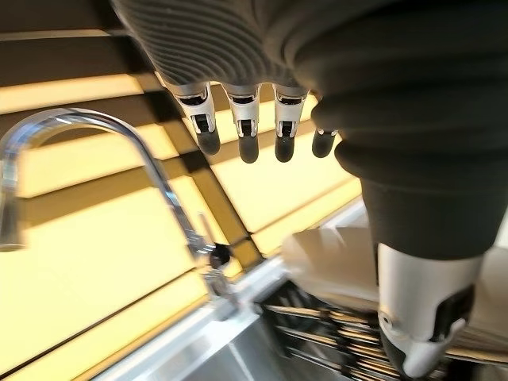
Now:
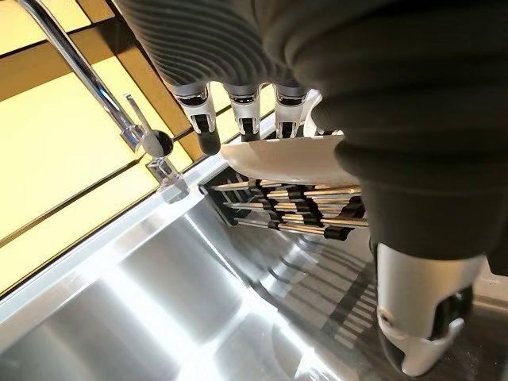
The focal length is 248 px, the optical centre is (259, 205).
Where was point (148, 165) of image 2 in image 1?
[204, 275]
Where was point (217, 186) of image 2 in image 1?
[275, 307]
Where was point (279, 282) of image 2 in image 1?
out of view
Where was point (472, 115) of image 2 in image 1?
on the gripper
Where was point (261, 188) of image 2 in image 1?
[334, 323]
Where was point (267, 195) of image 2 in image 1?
[340, 331]
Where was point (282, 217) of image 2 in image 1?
[358, 363]
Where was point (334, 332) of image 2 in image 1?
out of view
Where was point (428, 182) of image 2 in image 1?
on the gripper
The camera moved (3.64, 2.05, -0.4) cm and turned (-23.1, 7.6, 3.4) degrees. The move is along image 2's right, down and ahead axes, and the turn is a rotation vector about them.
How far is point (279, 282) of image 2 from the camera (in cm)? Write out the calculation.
Same point in image 1: out of view, so can't triangulate
Depth ≈ 44.3 cm
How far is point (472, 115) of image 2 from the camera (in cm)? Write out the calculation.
Same point in image 1: it moves with the camera, so can't triangulate
Depth ≈ 4.6 cm
